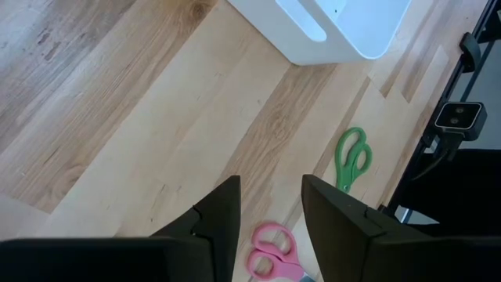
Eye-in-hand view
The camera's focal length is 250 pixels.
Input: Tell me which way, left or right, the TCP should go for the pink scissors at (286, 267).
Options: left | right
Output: right
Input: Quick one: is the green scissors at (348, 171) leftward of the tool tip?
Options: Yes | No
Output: No
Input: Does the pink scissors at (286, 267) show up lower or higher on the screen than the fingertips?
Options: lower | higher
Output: lower
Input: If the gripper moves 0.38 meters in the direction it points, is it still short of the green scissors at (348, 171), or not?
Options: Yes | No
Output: No
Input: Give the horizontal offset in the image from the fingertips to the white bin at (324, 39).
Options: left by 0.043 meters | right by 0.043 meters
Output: right by 0.043 meters
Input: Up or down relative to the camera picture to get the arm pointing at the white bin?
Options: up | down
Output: up
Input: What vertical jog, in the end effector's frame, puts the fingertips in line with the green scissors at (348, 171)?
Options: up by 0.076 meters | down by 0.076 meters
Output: down by 0.076 meters
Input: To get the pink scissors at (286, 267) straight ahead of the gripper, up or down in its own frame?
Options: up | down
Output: down
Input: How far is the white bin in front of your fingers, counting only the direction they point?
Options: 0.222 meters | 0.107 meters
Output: 0.107 meters
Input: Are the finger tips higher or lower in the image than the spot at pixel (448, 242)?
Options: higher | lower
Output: higher
